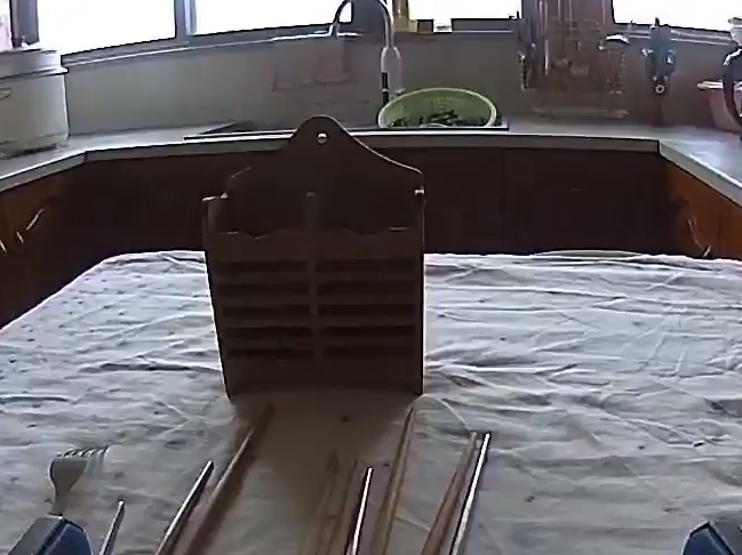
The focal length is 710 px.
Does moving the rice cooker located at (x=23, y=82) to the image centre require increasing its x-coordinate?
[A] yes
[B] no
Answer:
A
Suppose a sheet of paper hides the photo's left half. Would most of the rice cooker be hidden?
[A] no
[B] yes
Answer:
B
